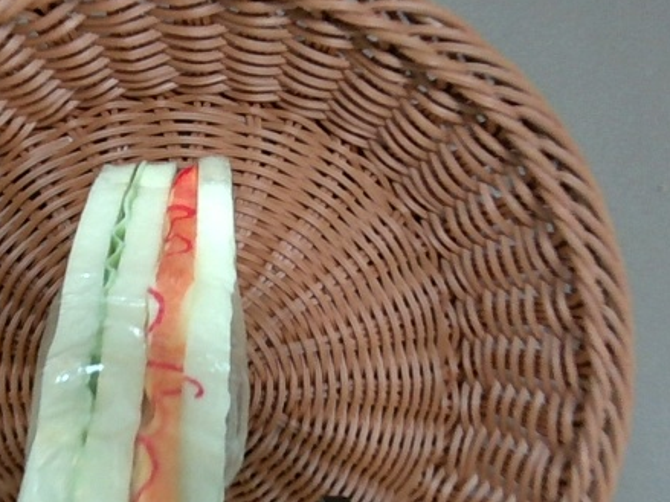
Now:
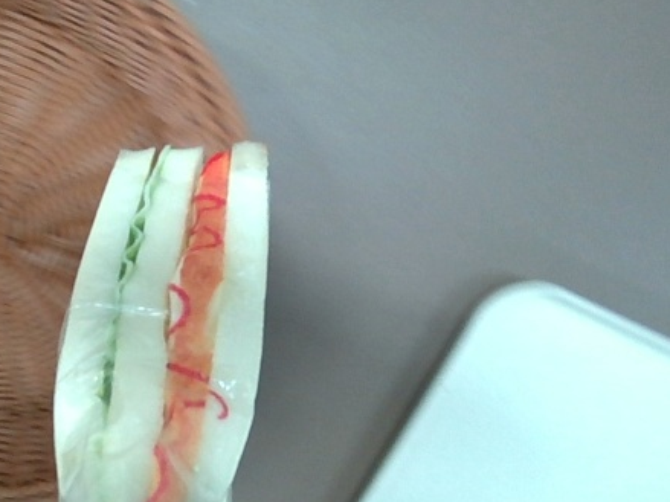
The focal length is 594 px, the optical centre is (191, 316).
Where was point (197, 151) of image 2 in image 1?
moved
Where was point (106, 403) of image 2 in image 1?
moved
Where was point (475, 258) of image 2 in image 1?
out of view
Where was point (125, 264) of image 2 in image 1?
moved
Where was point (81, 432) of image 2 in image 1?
moved
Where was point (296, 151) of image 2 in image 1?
hidden
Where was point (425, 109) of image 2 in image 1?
out of view
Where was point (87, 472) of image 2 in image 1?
moved
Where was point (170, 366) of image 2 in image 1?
moved
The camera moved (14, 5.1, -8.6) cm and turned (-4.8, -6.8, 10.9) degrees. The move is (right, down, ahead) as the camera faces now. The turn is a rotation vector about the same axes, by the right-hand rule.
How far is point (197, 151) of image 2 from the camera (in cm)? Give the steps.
Same point in image 1: it moved, so can't triangulate
Estimated depth ≈ 18.0 cm
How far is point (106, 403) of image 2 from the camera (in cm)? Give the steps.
Same point in image 1: it moved, so can't triangulate
Estimated depth ≈ 13.2 cm
